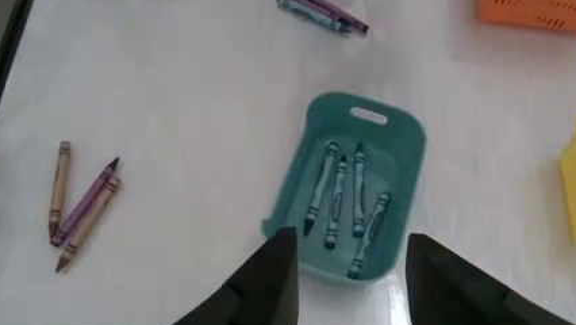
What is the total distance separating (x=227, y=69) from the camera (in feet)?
1.540

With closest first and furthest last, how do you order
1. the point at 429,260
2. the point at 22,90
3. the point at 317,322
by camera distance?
the point at 429,260, the point at 317,322, the point at 22,90

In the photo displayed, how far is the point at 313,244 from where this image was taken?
0.376m

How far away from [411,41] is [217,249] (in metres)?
0.315

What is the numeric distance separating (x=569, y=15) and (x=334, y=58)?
0.271 metres

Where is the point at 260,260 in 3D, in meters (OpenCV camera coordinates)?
(-0.005, 0.019, 0.084)

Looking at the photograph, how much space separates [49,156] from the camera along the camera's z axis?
16.56 inches

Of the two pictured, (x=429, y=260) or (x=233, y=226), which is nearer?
(x=429, y=260)

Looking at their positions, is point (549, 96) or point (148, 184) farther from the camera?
point (549, 96)

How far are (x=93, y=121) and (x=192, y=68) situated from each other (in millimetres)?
111

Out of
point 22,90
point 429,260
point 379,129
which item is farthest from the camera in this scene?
point 22,90

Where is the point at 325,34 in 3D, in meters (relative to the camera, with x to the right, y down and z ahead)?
(0.043, -0.144, 0.494)

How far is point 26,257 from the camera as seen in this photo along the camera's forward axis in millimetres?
375

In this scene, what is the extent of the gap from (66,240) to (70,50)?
0.212 metres

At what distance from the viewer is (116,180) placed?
1.327ft

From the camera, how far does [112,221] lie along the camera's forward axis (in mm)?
391

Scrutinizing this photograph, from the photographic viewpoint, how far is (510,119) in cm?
44.5

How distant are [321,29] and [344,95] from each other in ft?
0.493

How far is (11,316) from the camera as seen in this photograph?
0.353 m

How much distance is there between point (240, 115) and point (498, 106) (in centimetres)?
27.3

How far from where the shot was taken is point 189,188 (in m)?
0.406

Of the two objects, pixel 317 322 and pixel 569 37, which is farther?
pixel 569 37

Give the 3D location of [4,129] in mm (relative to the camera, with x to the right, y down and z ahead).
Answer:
(-270, -31, 433)
